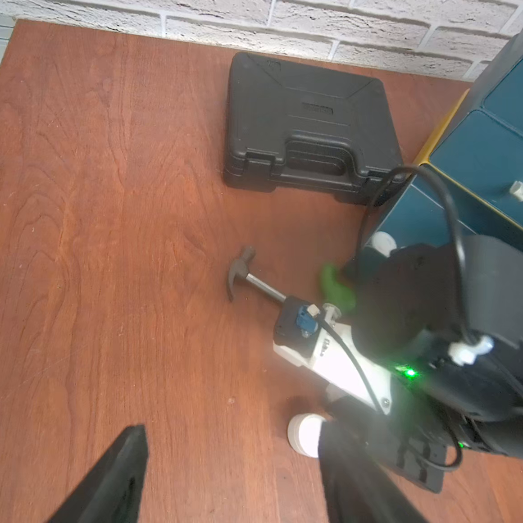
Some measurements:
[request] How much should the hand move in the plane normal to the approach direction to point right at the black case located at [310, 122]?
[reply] 95 mm right, 60 mm up
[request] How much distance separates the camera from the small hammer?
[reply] 349 mm
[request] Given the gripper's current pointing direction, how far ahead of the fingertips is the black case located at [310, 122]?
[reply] 359 mm
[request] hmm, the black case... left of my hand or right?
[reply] right
